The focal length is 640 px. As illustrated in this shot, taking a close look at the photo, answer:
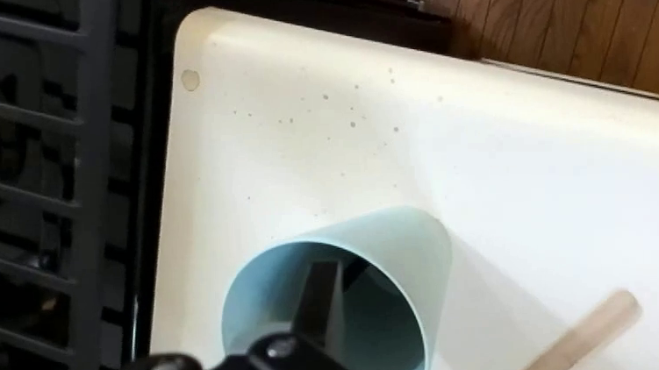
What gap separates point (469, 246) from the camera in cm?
35.2

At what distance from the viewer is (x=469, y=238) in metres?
0.35

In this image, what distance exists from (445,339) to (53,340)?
10.62 inches

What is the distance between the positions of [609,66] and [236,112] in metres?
0.94

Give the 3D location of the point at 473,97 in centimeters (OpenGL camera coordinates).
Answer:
(7.7, 4.6, -33.7)

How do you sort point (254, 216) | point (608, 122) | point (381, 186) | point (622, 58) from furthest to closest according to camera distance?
point (622, 58), point (254, 216), point (381, 186), point (608, 122)

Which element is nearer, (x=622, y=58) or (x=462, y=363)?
(x=462, y=363)

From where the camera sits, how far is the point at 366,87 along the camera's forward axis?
14.09 inches

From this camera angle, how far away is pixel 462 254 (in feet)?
1.16

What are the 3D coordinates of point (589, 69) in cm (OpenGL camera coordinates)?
(47.7, 21.3, -114.8)

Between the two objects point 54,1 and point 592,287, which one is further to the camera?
point 54,1

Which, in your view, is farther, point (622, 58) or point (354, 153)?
point (622, 58)

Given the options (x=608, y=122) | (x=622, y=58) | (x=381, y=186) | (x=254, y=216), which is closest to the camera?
(x=608, y=122)

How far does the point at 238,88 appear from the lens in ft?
1.27

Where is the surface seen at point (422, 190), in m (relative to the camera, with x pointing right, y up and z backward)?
(0.052, -0.003, -0.357)

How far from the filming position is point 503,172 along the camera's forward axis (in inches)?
13.27

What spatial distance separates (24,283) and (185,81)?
0.21 meters

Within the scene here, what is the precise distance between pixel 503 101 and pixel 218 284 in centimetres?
21.5

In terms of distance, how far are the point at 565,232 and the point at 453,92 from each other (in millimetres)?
96

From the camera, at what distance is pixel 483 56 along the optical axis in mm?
1223

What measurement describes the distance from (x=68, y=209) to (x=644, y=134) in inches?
13.08

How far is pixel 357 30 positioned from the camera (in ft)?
2.42

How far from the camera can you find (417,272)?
0.26 m
